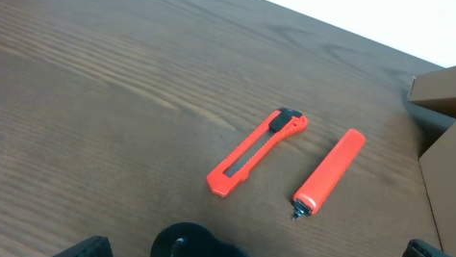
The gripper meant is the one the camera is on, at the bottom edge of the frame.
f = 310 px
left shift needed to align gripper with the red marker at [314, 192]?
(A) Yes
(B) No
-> B
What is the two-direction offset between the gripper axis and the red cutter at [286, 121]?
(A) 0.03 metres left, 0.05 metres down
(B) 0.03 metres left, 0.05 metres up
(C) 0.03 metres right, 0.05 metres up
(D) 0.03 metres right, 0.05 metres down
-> D
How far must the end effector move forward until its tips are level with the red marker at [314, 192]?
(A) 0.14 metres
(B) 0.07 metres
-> A
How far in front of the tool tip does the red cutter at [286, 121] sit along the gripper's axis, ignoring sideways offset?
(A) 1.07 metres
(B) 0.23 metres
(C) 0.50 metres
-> B
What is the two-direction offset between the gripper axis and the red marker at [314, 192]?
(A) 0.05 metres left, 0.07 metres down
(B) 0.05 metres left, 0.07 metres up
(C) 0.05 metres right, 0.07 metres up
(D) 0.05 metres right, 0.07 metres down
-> D
